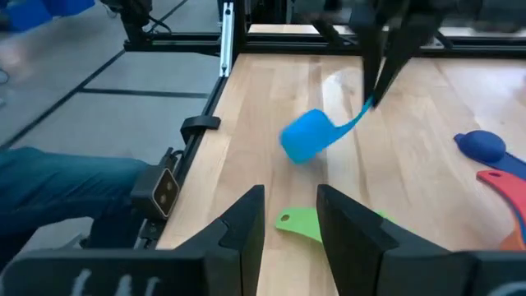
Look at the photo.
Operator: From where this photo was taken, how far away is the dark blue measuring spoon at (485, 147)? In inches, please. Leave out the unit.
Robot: 13.5
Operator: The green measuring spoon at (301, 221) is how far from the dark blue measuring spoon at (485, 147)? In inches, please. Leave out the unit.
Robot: 10.6
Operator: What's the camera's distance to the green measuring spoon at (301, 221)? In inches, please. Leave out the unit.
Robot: 10.9
